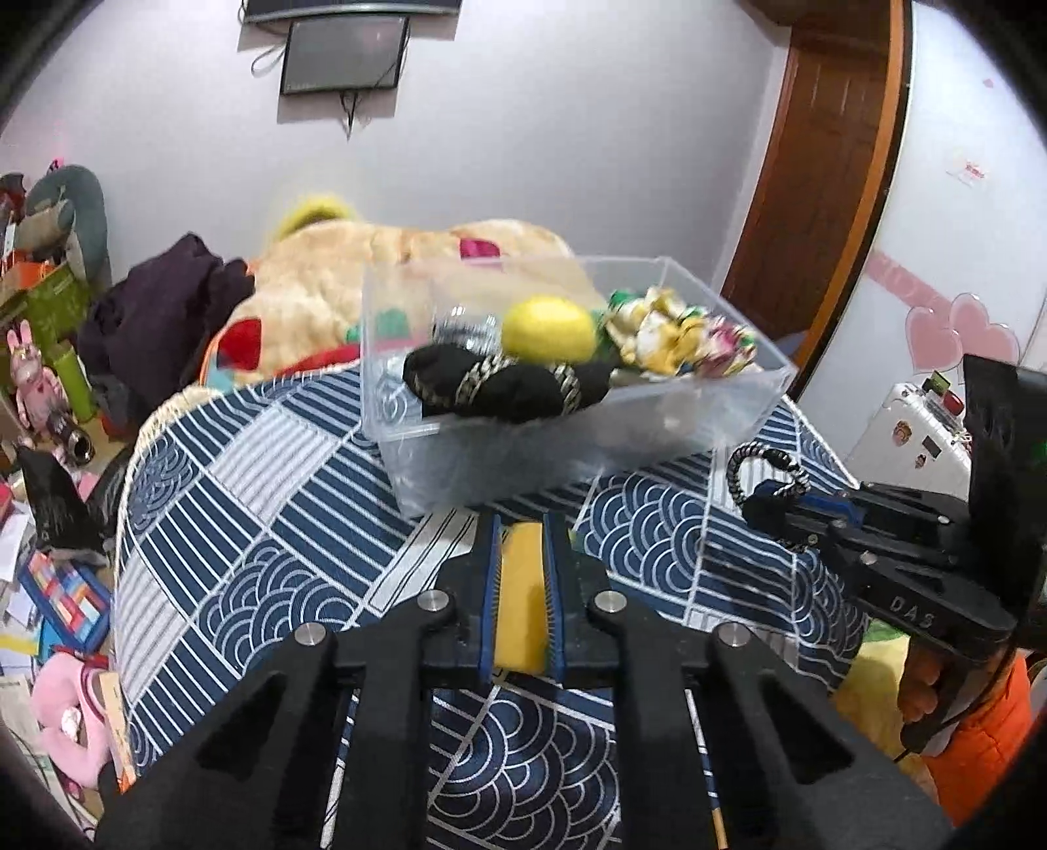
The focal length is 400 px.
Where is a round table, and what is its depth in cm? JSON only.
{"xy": [261, 522], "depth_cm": 18.5}
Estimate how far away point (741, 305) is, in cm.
201.8
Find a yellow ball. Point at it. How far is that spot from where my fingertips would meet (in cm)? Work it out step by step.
Where the fingertips would meet: pixel (523, 527), depth ≈ 13.1 cm
Yellow ball: pixel (549, 329), depth ≈ 18.2 cm
Forward = object depth - fingertip depth = 18.2 - 13.1 = 5.1 cm
Right of the fingertips ≈ 1.2 cm
Down from the fingertips ≈ -7.8 cm
Total distance = sqrt(forward^2 + right^2 + down^2) = sqrt(5.1^2 + 1.2^2 + (-7.8)^2) = 9.4 cm
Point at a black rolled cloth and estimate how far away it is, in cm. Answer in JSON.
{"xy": [511, 390], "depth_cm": 14.2}
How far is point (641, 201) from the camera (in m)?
1.641
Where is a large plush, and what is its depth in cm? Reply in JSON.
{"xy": [311, 286], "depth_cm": 57.3}
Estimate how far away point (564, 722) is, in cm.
13.7
